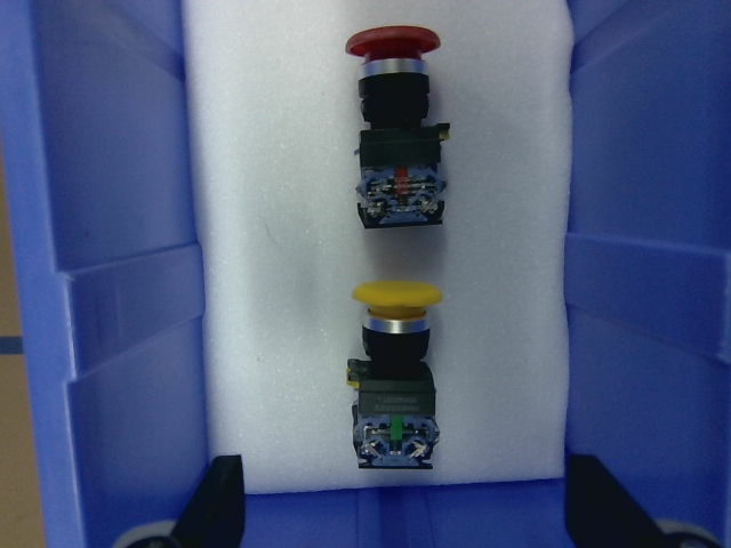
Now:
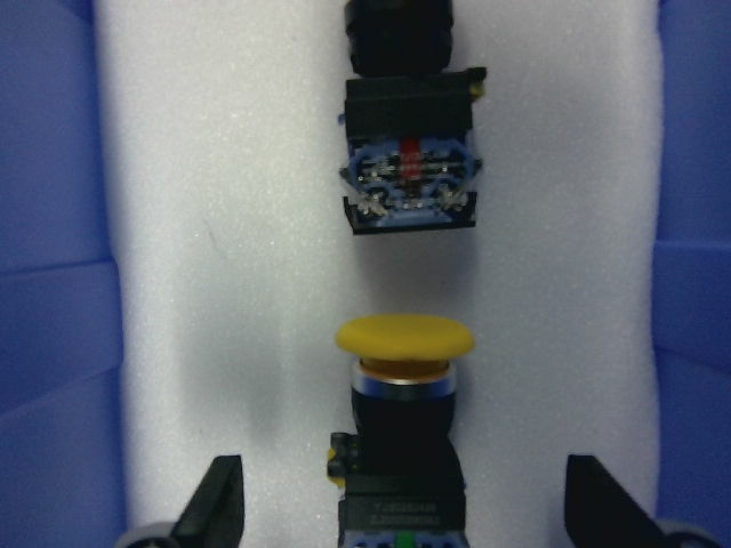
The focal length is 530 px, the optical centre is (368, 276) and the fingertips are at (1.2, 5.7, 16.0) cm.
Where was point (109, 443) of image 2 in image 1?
[197, 366]
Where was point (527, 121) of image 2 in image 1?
[480, 151]
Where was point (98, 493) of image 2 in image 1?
[187, 402]
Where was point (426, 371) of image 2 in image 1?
[410, 315]
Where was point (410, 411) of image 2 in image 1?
[400, 340]
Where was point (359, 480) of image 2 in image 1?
[368, 383]
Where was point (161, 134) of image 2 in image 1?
[232, 157]
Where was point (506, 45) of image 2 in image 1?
[466, 99]
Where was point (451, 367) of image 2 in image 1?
[427, 313]
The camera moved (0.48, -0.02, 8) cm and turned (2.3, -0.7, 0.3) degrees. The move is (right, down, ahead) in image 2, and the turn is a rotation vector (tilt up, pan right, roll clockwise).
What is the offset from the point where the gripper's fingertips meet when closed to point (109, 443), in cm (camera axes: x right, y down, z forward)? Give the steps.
In image 1: (197, 366)
Lens distortion: small
With the camera's turn undone = (197, 366) rotated by (-2.3, 0.7, -0.3) degrees = (203, 389)
Disparity in x = 203 - 109 = 94 px
Pixels from centre = 203 - 368 = -165 px
Depth = (focal length × move right - pixels from centre × move ahead) / disparity = (530 × 0.48 - (-165) × 8) / 94 = (254.4 - (-1320)) / 94 = 1574.4 / 94 = 16.7 cm
Right of the camera = (x - centre x) × depth / focal length = (109 - 368) × 16.7 / 530 = -8.2 cm
Down from the camera = (y - centre y) × depth / focal length = (443 - 276) × 16.7 / 530 = 5.3 cm
From the fingertips = (right, down, depth) - fingertips = (-8.2, 5.3, 16.7) - (1.2, 5.7, 16.0) = (-9.4, -0.4, 0.7) cm
Between the fingers? no
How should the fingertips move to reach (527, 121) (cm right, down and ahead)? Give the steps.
In image 1: (480, 151)
Lens distortion: small
With the camera's turn undone = (480, 151) rotated by (-2.3, 0.7, -0.3) degrees = (485, 172)
Disparity in y = 172 - 121 = 51 px
Pixels from centre = 172 - 276 = -104 px
Depth = (focal length × move down - pixels from centre × move ahead) / disparity = (530 × (-0.02) - (-104) × 8) / 51 = (-10.6 - (-832)) / 51 = 821.4 / 51 = 16.1 cm
Right of the camera = (x - centre x) × depth / focal length = (527 - 368) × 16.1 / 530 = 4.8 cm
Down from the camera = (y - centre y) × depth / focal length = (121 - 276) × 16.1 / 530 = -4.7 cm
From the fingertips = (right, down, depth) - fingertips = (4.8, -4.7, 16.1) - (1.2, 5.7, 16.0) = (3.6, -10.4, 0.1) cm
Between the fingers? no
